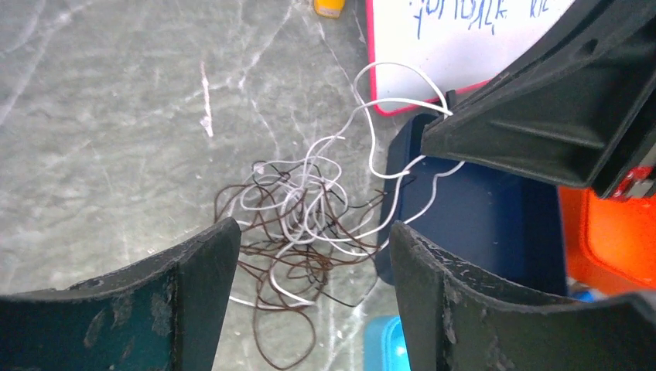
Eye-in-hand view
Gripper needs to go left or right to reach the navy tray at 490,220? Right, as far as I can tell.
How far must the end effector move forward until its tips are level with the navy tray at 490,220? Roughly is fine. 14 centimeters in the pointing direction.
